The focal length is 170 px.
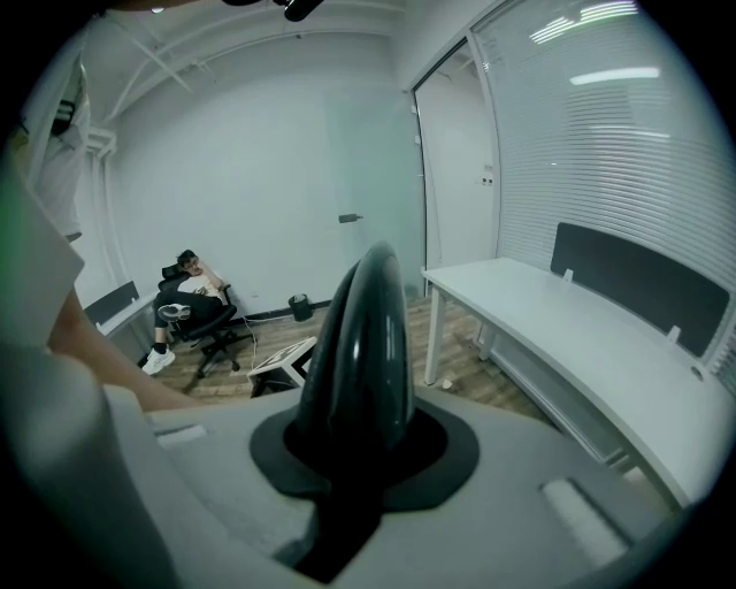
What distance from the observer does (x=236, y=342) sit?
1.550 meters

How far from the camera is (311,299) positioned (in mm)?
1960

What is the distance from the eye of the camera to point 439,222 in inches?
80.20

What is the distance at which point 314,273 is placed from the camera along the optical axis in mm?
1844

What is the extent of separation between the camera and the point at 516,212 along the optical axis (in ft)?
2.390

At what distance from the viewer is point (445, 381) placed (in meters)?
1.029

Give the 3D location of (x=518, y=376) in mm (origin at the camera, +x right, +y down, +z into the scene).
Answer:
(985, 556, 870)

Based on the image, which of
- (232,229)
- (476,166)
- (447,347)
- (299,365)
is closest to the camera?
(299,365)

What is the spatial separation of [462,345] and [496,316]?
1036 millimetres

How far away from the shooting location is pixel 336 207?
5.254ft

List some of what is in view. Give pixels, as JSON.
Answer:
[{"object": "backrest", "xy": [170, 273]}]

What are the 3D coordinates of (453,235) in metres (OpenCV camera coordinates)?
(1.141, -0.779, 2.143)

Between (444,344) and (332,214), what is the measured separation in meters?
1.585

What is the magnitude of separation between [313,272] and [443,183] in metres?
1.899

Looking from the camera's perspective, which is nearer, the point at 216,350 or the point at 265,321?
the point at 216,350

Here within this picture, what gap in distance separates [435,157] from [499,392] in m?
2.415

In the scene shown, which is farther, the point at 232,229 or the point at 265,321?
the point at 265,321

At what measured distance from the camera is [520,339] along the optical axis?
0.339 meters
